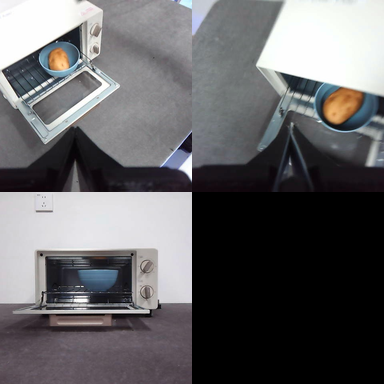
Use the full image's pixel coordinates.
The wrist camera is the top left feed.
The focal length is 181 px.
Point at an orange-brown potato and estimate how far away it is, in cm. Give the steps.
Location: (58, 59)
Edge pixels: (48, 59), (68, 59)
Apparent span = 68 − 48 = 20 px
Real span ≈ 6.3 cm
Depth = focal length × real span ÷ apparent span = 181 × 6.3 ÷ 20 = 57.0 cm
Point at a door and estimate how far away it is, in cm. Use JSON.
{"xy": [103, 80], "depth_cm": 59.1}
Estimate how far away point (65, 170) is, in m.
0.086
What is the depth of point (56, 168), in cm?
7.7
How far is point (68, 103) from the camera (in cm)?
59.9
